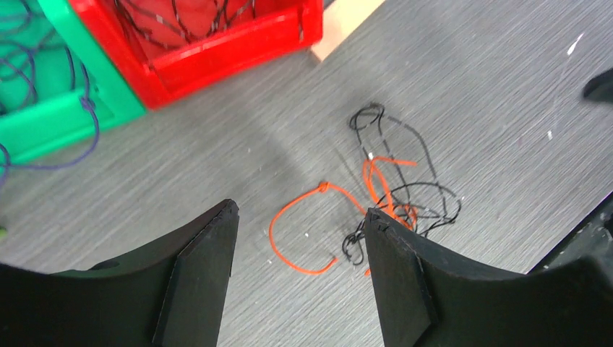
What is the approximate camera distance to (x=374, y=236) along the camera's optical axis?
4.93 inches

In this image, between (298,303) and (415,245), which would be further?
(298,303)

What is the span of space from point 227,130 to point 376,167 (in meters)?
0.120

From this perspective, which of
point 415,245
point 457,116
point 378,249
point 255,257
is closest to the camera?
point 415,245

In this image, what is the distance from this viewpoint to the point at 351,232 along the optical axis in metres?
0.252

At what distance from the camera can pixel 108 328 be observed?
0.056m

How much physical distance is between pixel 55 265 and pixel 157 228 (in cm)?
6.7

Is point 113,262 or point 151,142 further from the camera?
point 151,142

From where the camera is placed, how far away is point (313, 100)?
9.36 inches

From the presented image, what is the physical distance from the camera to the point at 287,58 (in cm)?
23.1

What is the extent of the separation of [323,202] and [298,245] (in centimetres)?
3.9

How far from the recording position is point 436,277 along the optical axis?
6.8cm

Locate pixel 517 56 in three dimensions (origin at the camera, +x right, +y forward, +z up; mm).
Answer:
(192, 280, 107)

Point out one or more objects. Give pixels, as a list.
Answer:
- cables (383, 191)

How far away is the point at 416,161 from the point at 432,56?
0.089m

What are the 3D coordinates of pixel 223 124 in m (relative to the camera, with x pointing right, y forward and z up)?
(-0.060, 0.223, 0.035)

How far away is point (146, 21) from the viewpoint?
0.205 m

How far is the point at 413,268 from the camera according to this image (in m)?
0.082
